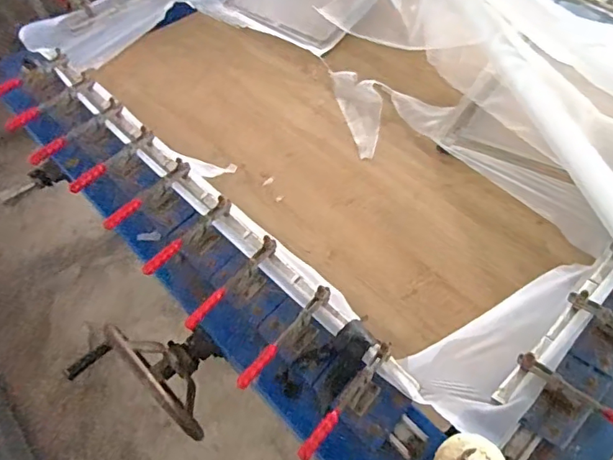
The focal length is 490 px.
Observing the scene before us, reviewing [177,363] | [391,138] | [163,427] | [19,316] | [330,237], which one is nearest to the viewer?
[177,363]

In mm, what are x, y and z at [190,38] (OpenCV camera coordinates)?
(-345, -590, 1574)

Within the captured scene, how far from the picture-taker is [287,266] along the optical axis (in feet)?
3.12

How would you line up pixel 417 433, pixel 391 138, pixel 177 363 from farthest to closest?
1. pixel 391 138
2. pixel 177 363
3. pixel 417 433

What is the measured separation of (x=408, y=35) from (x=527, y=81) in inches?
19.93

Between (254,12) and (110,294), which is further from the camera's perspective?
(110,294)

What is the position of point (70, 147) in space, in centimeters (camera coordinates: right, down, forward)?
(-54.3, -19.5, 124.7)

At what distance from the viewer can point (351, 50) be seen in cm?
149.8

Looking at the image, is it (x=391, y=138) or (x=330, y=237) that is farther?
(x=391, y=138)

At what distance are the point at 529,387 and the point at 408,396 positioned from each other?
0.19 m

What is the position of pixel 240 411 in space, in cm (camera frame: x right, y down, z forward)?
(-18.4, 52.7, 148.2)

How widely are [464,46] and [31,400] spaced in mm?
1654

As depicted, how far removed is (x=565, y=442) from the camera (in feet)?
2.37

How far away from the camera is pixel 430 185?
46.23 inches

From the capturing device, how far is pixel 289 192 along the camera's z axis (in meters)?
1.22

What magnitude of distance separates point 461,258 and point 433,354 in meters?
0.27

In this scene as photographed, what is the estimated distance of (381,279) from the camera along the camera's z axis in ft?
3.43

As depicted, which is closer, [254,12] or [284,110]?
[284,110]

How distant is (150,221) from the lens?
1.10 meters

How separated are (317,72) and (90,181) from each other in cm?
67.9

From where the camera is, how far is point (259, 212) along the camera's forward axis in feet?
3.88

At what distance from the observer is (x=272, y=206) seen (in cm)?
119.0

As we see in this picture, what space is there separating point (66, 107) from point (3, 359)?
96.4cm
